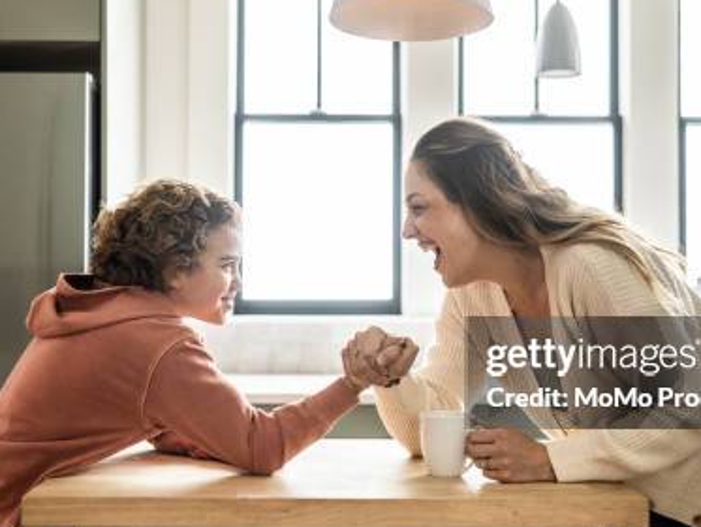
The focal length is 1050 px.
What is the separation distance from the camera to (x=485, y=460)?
4.98 ft

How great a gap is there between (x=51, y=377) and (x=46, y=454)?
118 millimetres

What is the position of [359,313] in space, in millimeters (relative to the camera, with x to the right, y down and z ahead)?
(37, 197, 4152)

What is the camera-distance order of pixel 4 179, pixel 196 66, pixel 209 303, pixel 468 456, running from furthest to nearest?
pixel 196 66 > pixel 4 179 > pixel 209 303 > pixel 468 456

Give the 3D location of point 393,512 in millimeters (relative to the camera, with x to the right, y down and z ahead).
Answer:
(57, 330, 1396)

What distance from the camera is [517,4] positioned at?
4.17 metres

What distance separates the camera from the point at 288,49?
420 centimetres

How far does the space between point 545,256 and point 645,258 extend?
0.16 meters

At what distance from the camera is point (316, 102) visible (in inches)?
165

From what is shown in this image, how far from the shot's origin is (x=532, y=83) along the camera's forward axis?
4.18m

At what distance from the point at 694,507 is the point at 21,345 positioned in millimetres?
2277

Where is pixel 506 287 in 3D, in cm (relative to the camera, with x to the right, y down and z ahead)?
(28, 4, 188)

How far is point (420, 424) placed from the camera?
172cm

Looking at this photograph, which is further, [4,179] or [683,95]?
[683,95]

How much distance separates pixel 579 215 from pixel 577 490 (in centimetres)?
46

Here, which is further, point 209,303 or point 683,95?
point 683,95

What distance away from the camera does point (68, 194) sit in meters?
3.27

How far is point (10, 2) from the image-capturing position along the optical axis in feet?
11.2

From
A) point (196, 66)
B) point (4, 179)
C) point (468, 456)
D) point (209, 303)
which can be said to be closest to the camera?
point (468, 456)

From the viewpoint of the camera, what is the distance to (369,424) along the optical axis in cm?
337

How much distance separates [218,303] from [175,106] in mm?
2318

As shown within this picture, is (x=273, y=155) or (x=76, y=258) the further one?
(x=273, y=155)

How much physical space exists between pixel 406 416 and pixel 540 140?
100 inches
